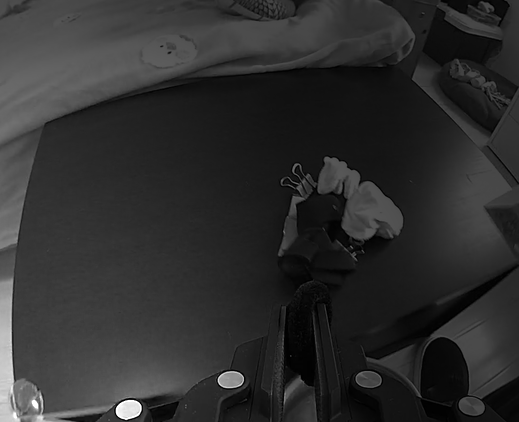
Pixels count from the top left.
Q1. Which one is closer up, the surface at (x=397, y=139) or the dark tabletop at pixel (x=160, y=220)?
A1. In the comparison between the surface at (x=397, y=139) and the dark tabletop at pixel (x=160, y=220), the closer to the camera is the dark tabletop at pixel (x=160, y=220).

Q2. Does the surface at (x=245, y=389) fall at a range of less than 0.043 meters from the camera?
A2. No

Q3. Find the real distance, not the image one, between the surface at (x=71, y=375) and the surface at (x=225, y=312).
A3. In the real scene, the surface at (x=71, y=375) and the surface at (x=225, y=312) are separated by 0.14 meters, point to point.

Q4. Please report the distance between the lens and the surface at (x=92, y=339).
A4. The distance from the camera to the surface at (x=92, y=339) is 0.23 meters.

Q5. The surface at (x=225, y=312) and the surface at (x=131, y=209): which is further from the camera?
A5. In this photo, of the surface at (x=225, y=312) and the surface at (x=131, y=209), the more distant one is the surface at (x=131, y=209).

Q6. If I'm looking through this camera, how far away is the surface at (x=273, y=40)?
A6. The distance between the camera and the surface at (x=273, y=40) comes out to 0.46 meters.

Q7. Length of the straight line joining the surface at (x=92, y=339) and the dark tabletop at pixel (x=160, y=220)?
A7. distance from the surface at (x=92, y=339) to the dark tabletop at pixel (x=160, y=220) is roughly 0.12 meters

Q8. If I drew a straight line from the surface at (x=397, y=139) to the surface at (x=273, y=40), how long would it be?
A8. The Euclidean distance from the surface at (x=397, y=139) to the surface at (x=273, y=40) measures 0.24 meters.

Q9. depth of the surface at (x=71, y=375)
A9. The surface at (x=71, y=375) lies at roughly 0.21 meters from the camera.

